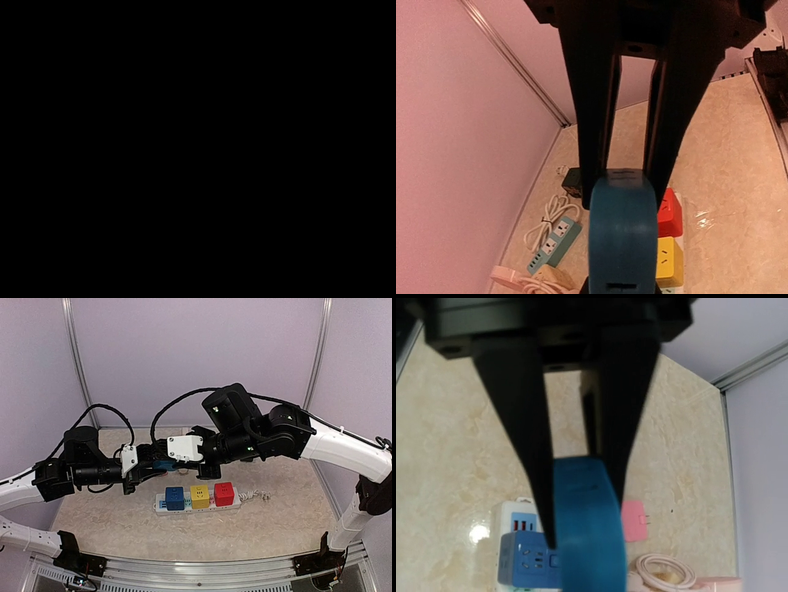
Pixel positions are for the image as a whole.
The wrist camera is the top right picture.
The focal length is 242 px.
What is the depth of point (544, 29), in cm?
71.5
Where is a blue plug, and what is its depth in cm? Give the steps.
Location: (622, 246)
Edge pixels: (588, 248), (657, 248)
Size in the image = 657 - 588 = 69 px
True size ≈ 1.8 cm
Distance from the camera = focal length · true size / size in the image = 242 · 1.8 / 69 = 6.3 cm
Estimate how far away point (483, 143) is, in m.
0.664
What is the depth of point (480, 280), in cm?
55.6
